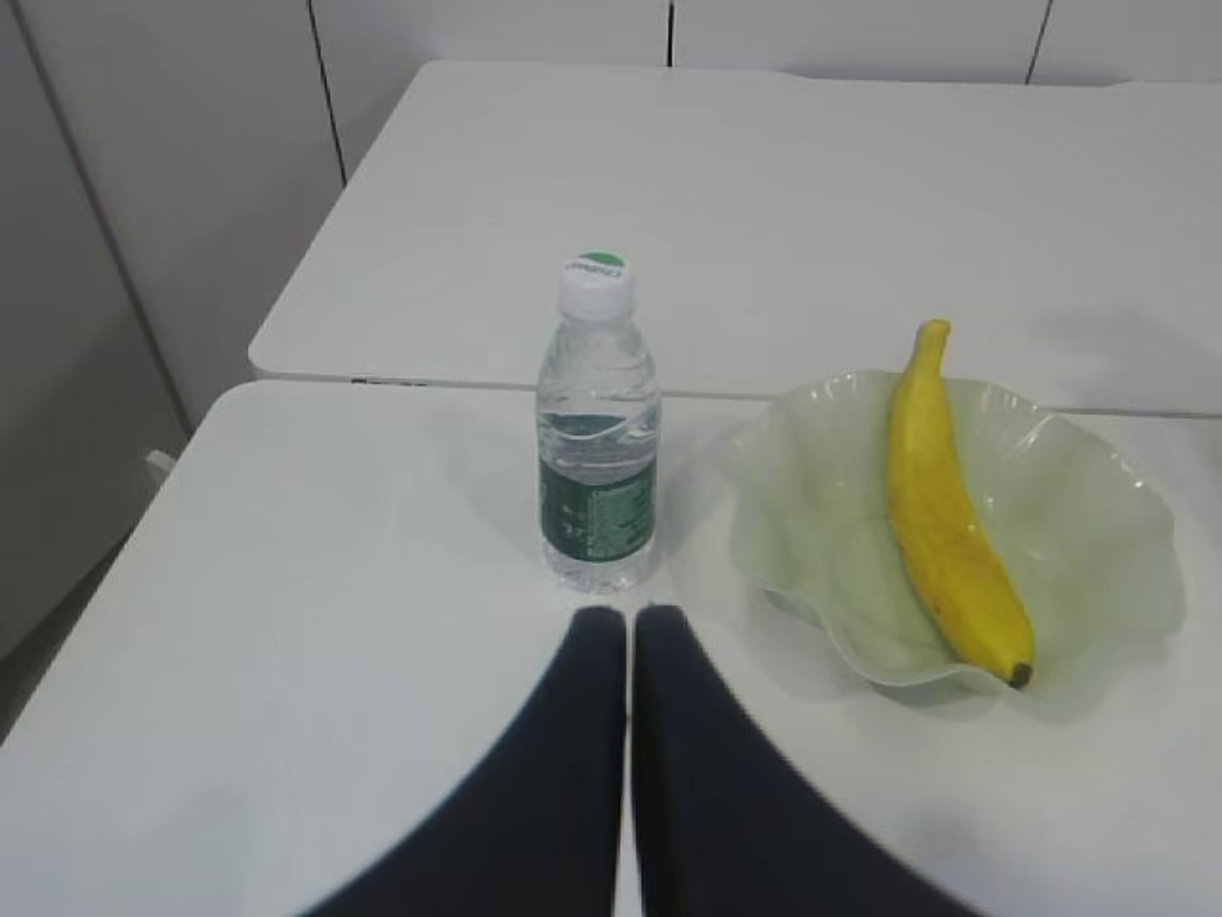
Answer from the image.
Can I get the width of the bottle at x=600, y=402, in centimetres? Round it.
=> Approximately 6 centimetres.
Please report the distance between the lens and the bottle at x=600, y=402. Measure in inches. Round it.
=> Approximately 16 inches.
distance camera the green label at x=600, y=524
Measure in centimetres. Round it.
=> Approximately 44 centimetres.
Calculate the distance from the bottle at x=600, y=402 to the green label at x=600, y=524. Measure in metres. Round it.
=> Approximately 0.07 metres.
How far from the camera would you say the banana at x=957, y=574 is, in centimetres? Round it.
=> Approximately 44 centimetres.
